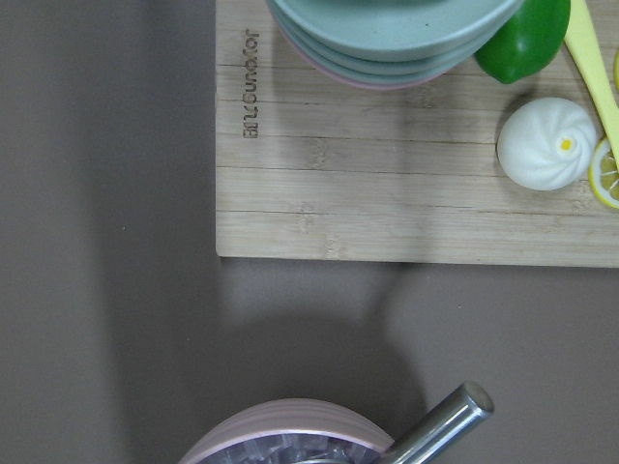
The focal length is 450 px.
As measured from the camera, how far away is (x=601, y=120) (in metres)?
0.300

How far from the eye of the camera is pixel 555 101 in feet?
0.919

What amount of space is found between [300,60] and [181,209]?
0.134 metres

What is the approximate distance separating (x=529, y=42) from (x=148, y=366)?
341 mm

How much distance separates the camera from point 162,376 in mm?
348

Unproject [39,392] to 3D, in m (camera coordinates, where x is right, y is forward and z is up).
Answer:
(-0.213, 0.350, -0.128)

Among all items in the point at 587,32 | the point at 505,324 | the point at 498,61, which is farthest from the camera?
the point at 505,324

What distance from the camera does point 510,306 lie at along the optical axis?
0.339 meters

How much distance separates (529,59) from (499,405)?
0.839 feet

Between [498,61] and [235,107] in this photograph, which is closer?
[498,61]

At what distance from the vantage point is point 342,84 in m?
0.300

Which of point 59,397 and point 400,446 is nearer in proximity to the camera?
point 400,446

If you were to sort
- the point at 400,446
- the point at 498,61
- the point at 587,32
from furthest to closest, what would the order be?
1. the point at 587,32
2. the point at 498,61
3. the point at 400,446

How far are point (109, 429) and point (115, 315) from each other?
96mm

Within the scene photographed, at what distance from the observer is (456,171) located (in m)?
0.311

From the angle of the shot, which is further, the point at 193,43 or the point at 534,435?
the point at 534,435

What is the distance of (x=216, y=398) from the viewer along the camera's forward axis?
351 mm

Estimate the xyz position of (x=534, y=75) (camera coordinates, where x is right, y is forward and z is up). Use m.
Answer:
(0.151, 0.302, 0.105)

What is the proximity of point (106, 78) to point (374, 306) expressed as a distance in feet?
0.828

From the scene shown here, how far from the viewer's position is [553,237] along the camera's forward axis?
0.320 metres

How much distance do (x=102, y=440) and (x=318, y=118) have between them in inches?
11.95

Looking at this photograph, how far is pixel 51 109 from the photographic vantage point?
0.314 metres

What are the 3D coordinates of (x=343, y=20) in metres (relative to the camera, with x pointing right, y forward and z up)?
(0.018, 0.237, 0.112)
